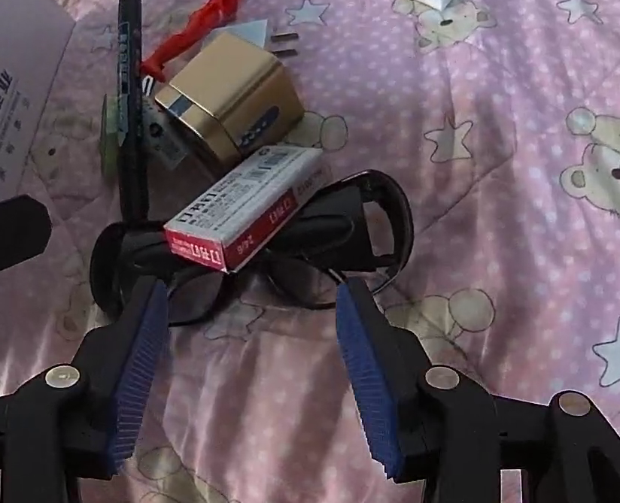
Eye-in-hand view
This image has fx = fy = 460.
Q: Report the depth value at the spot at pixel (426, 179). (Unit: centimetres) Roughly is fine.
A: 20
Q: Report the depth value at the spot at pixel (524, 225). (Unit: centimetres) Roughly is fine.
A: 18
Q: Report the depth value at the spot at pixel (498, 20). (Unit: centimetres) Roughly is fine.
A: 22
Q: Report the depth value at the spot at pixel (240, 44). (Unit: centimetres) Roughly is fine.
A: 20
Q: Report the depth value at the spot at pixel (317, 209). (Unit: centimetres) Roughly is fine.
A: 19
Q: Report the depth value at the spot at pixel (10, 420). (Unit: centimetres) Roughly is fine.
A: 6
